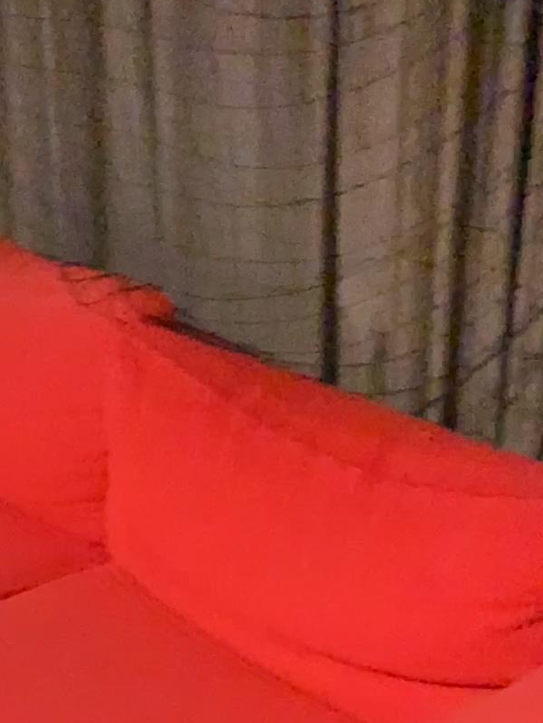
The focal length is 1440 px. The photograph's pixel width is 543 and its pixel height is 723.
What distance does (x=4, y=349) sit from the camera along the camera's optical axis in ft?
7.79

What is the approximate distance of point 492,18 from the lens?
1.97 metres

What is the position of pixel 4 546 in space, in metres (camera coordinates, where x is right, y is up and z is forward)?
(-0.42, -0.29, 2.25)

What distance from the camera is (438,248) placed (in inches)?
82.8

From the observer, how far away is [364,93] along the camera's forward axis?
7.13 feet

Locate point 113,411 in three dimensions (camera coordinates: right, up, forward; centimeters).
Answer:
(-23, -7, 210)

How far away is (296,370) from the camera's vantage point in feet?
8.15

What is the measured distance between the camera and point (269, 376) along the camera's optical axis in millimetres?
2079

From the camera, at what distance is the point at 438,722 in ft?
4.73

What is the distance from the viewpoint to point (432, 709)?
164 centimetres

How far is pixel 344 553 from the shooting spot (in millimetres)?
1802

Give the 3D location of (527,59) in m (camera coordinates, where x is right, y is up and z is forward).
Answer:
(0.33, 0.40, 1.95)
